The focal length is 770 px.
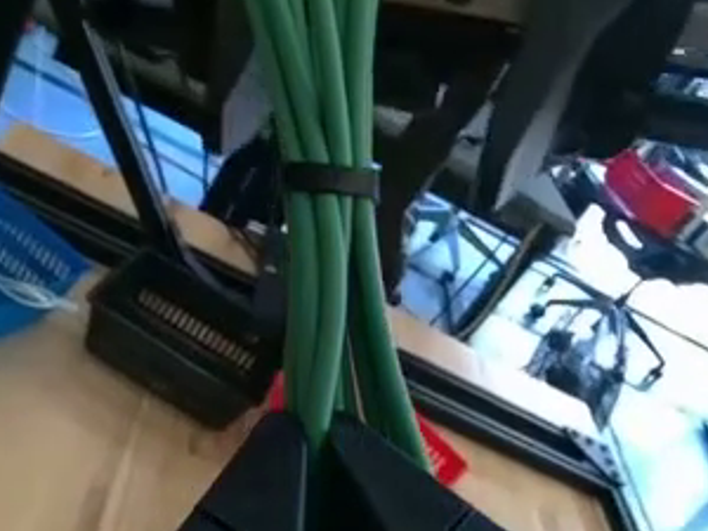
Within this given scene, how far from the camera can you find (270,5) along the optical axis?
10.2 cm

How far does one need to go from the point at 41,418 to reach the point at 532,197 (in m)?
0.76

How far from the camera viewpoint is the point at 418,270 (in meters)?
3.29

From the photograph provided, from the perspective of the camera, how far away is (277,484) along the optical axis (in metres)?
0.08

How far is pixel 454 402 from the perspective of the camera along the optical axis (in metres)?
0.81

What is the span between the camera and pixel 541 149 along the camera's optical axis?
0.508ft

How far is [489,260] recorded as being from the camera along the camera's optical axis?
3.43m

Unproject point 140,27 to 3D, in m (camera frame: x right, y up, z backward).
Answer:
(-0.064, 0.071, -0.224)

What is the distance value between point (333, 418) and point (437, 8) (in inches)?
5.08

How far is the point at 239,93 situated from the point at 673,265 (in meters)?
3.47

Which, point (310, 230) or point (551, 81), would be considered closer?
point (310, 230)

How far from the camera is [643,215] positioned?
2434 millimetres

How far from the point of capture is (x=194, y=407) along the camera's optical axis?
1.915 ft

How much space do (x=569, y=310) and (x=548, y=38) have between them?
3.37 meters

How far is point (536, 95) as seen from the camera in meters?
0.15

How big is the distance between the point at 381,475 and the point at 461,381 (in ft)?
2.55

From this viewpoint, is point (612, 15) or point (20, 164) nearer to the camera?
point (612, 15)

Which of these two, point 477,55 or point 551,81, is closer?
point 551,81

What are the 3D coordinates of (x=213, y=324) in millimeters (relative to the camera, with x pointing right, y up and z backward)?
(-127, -53, -672)

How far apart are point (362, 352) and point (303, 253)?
0.02 meters

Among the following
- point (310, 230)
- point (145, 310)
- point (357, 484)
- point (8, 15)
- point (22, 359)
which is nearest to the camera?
point (357, 484)

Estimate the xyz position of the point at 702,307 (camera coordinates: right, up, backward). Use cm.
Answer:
(170.6, -22.1, -406.1)

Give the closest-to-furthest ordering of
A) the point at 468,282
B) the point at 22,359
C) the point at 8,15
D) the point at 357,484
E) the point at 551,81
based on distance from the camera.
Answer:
1. the point at 357,484
2. the point at 551,81
3. the point at 22,359
4. the point at 8,15
5. the point at 468,282
